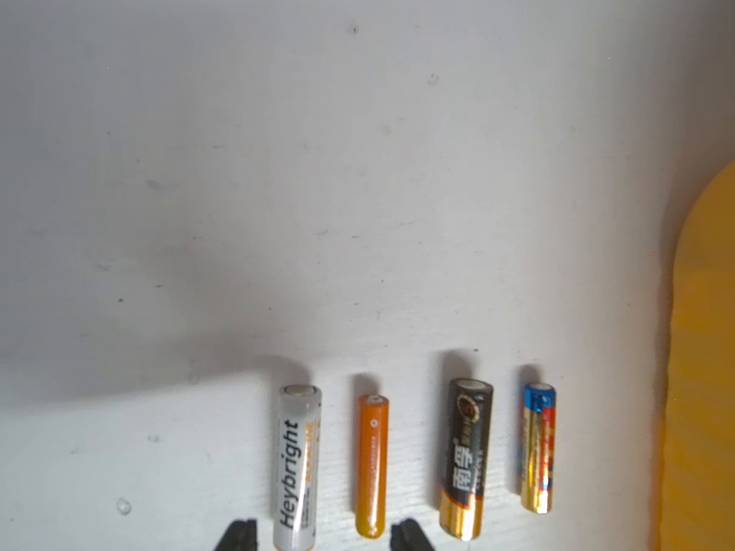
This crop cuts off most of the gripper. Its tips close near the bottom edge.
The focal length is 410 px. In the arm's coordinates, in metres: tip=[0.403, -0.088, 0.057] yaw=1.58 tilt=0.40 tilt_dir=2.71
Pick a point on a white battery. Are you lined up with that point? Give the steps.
White battery: at (297, 444)
Going straight down, the gripper lands at: (309, 469)
Gap right in the picture ~ -0.004 m
Gap up in the picture ~ 0.008 m
Picture right, in the arm's axes = (cos(yaw), sin(yaw)) = (cos(1.58), sin(1.58)) = (-0.009, 1.000)
Picture up, in the arm's axes = (-sin(yaw), cos(yaw)) = (-1.000, -0.009)
Move = gap right * picture right + gap up * picture up = -0.004 * (-0.009, 1.000) + 0.008 * (-1.000, -0.009) = (-0.008, -0.004) m
Target = tip + move = (0.403, -0.088) + (-0.008, -0.004) = (0.395, -0.092) m
Distance to move = sqrt((-0.008)**2 + (-0.004)**2) = 0.009 m
Lined up (within 0.02 m)? 0.009 < 0.02, so yes
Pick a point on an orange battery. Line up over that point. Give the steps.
Orange battery: at (374, 404)
Going straight down, the gripper lands at: (309, 469)
Gap right in the picture ~ 0.021 m
Gap up in the picture ~ 0.017 m
Picture right, in the arm's axes = (cos(yaw), sin(yaw)) = (cos(1.58), sin(1.58)) = (-0.009, 1.000)
Picture up, in the arm's axes = (-sin(yaw), cos(yaw)) = (-1.000, -0.009)
Move = gap right * picture right + gap up * picture up = 0.021 * (-0.009, 1.000) + 0.017 * (-1.000, -0.009) = (-0.017, 0.021) m
Target = tip + move = (0.403, -0.088) + (-0.017, 0.021) = (0.386, -0.067) m
Distance to move = sqrt((-0.017)**2 + 0.021**2) = 0.027 m
Lined up before moving (within 0.02 m)? 0.027 >= 0.02, so no
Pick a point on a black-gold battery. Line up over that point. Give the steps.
Black-gold battery: at (468, 414)
Going straight down, the gripper lands at: (309, 469)
Gap right in the picture ~ 0.051 m
Gap up in the picture ~ 0.014 m
Picture right, in the arm's axes = (cos(yaw), sin(yaw)) = (cos(1.58), sin(1.58)) = (-0.009, 1.000)
Picture up, in the arm's axes = (-sin(yaw), cos(yaw)) = (-1.000, -0.009)
Move = gap right * picture right + gap up * picture up = 0.051 * (-0.009, 1.000) + 0.014 * (-1.000, -0.009) = (-0.014, 0.051) m
Target = tip + move = (0.403, -0.088) + (-0.014, 0.051) = (0.389, -0.037) m
Distance to move = sqrt((-0.014)**2 + 0.051**2) = 0.053 m
Lined up before moving (within 0.02 m)? 0.053 >= 0.02, so no
